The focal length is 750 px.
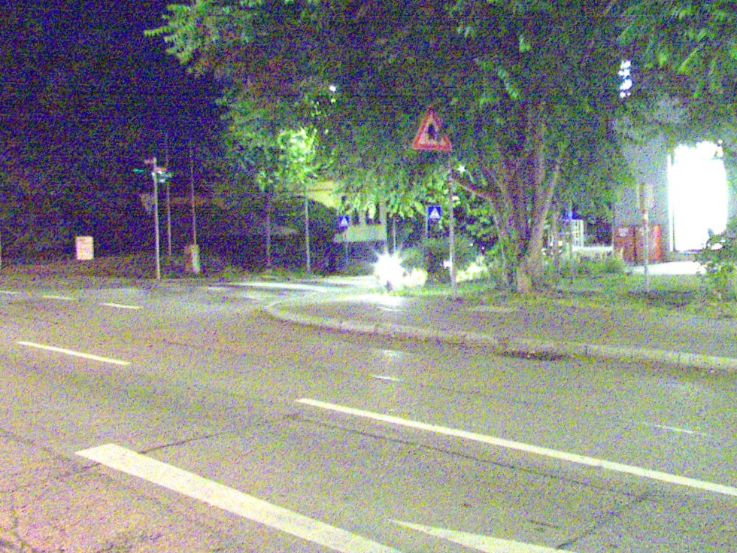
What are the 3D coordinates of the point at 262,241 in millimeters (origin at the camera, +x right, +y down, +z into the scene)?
(-5274, -1758, 39083)

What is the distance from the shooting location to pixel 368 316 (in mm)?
11455

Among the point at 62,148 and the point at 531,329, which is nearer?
the point at 531,329

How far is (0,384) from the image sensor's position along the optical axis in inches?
315

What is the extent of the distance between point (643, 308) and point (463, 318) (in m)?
2.77

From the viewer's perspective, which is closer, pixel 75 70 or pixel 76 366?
pixel 76 366

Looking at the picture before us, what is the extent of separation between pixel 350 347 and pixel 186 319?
15.5 ft

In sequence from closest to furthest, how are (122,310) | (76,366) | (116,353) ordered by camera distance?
(76,366)
(116,353)
(122,310)

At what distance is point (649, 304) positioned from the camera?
36.8 feet

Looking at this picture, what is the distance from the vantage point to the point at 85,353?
382 inches

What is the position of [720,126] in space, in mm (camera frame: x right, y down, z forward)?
(6086, -2519, 12215)

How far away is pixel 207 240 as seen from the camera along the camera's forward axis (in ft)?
143

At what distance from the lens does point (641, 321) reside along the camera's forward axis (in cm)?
950

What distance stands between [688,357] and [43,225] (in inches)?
1199

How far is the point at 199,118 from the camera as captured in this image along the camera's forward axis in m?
32.1

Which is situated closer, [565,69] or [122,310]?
[565,69]

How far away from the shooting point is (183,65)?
11.1m

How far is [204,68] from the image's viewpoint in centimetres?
1133

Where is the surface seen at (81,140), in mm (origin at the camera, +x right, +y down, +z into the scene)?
(-11249, -5306, 31287)

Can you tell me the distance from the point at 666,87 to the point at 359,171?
23.0 feet

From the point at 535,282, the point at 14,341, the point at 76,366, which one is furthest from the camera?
the point at 535,282

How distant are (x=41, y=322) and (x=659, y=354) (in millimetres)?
10560

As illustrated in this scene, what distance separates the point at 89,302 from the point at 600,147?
12.3 metres
